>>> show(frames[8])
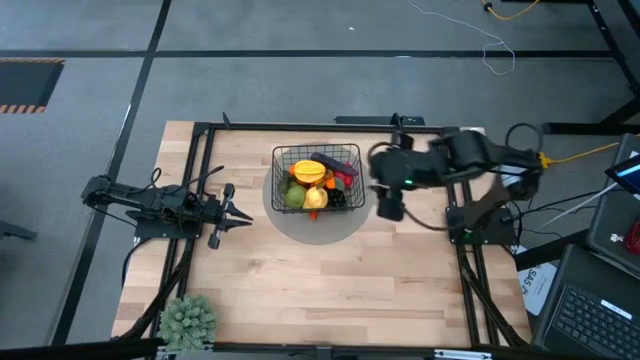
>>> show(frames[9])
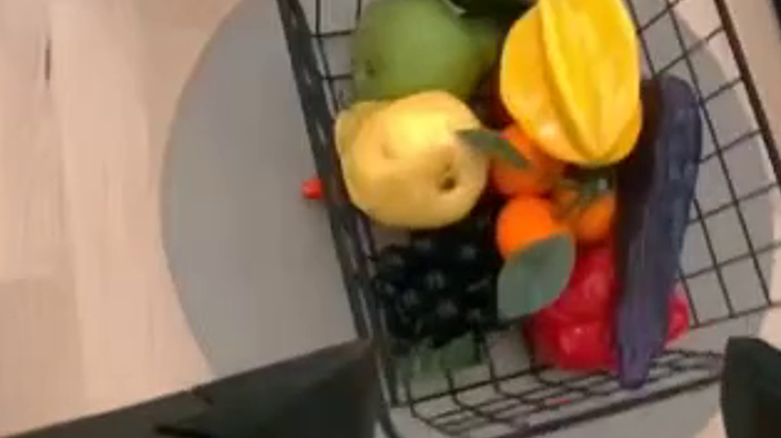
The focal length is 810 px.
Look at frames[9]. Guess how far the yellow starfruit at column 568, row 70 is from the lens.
~388 millimeters
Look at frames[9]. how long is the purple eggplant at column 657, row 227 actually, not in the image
~163 millimeters
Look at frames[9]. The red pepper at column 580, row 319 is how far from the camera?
~422 millimeters
